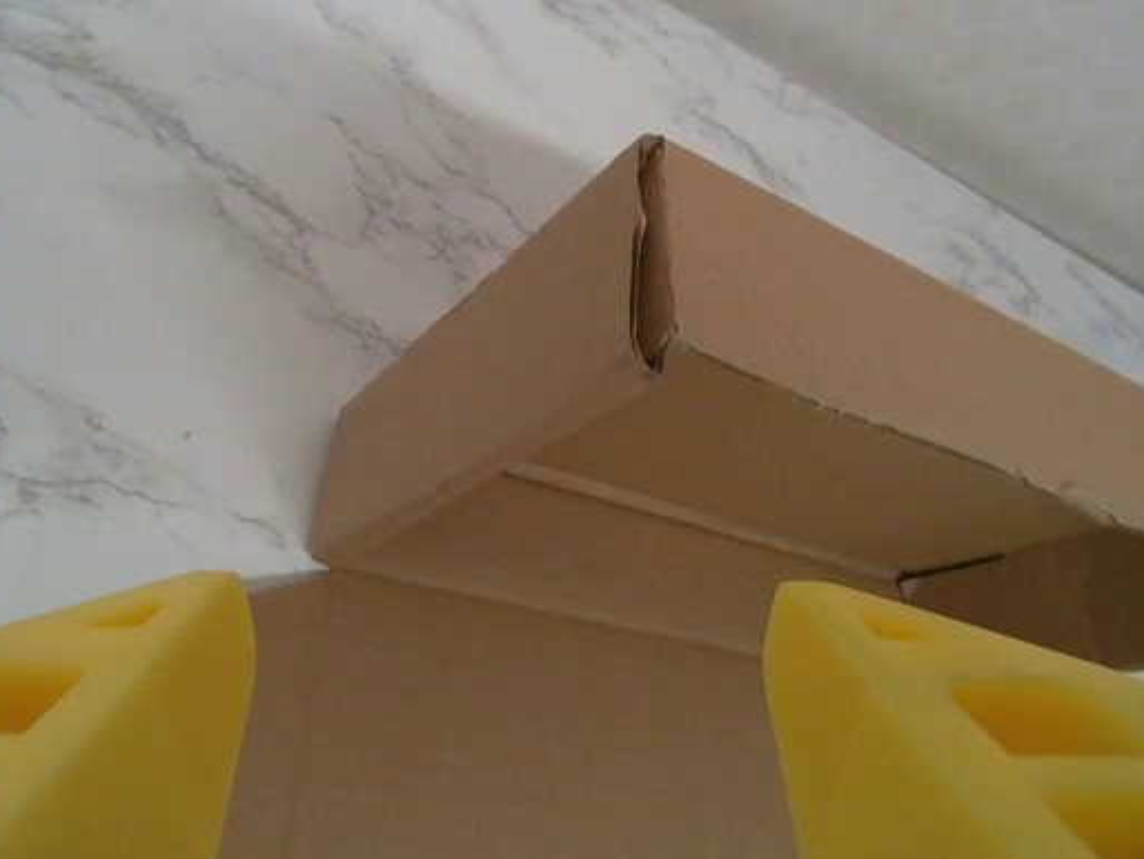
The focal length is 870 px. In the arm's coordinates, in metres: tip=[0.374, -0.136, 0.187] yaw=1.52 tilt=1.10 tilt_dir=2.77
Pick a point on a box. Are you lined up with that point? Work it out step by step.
Box: at (822, 399)
Where the gripper would land if it went straight down: (172, 732)
Gap right in the picture ≈ 0.074 m
Gap up in the picture ≈ 0.051 m
Picture right, in the arm's axes = (cos(yaw), sin(yaw)) = (cos(1.52), sin(1.52)) = (0.051, 0.999)
Picture up, in the arm's axes = (-sin(yaw), cos(yaw)) = (-0.999, 0.051)
Move = gap right * picture right + gap up * picture up = 0.074 * (0.051, 0.999) + 0.051 * (-0.999, 0.051) = (-0.047, 0.077) m
New position = tip + move = (0.374, -0.136) + (-0.047, 0.077) = (0.327, -0.059) m
Distance to move = sqrt((-0.047)^2 + 0.077^2) = 0.090 m
Lined up (within 0.02 m)? 0.090 >= 0.02, so no
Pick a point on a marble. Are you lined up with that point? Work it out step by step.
Marble: at (179, 110)
Where the gripper would land if it went straight down: (172, 732)
Gap right in the picture ≈ -0.035 m
Gap up in the picture ≈ 0.199 m
Picture right, in the arm's axes = (cos(yaw), sin(yaw)) = (cos(1.52), sin(1.52)) = (0.051, 0.999)
Picture up, in the arm's axes = (-sin(yaw), cos(yaw)) = (-0.999, 0.051)
Move = gap right * picture right + gap up * picture up = -0.035 * (0.051, 0.999) + 0.199 * (-0.999, 0.051) = (-0.201, -0.025) m
New position = tip + move = (0.374, -0.136) + (-0.201, -0.025) = (0.173, -0.161) m
Distance to move = sqrt((-0.201)^2 + (-0.025)^2) = 0.203 m
Lined up (within 0.02 m)? 0.203 >= 0.02, so no
